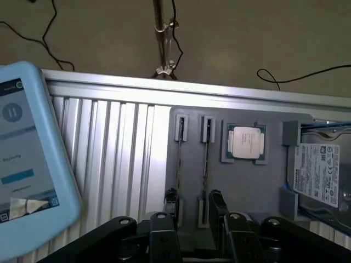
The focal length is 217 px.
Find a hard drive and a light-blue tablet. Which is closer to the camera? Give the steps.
Hard drive: at (323, 173), depth ≈ 22.6 cm
Light-blue tablet: at (27, 159), depth ≈ 26.2 cm
Comparison: 22.6 < 26.2
Closer to the camera: hard drive
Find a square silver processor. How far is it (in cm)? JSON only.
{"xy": [245, 142], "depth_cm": 28.8}
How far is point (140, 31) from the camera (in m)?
1.13
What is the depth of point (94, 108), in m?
0.31
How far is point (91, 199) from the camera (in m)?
0.30
